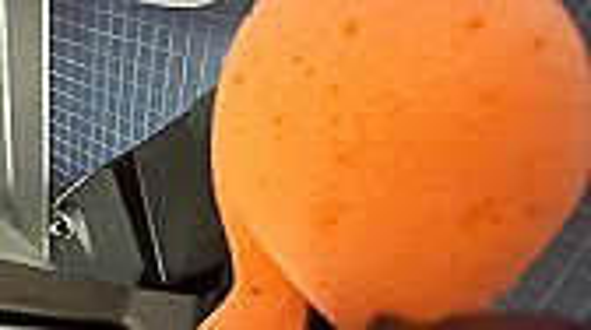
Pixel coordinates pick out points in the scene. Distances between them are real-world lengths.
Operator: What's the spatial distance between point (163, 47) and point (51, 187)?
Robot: About 70.8 cm.
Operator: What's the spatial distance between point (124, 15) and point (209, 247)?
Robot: About 64.7 cm.
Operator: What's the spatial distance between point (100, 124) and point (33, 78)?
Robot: About 27.5 cm.
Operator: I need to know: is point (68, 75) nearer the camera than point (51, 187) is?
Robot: Yes.
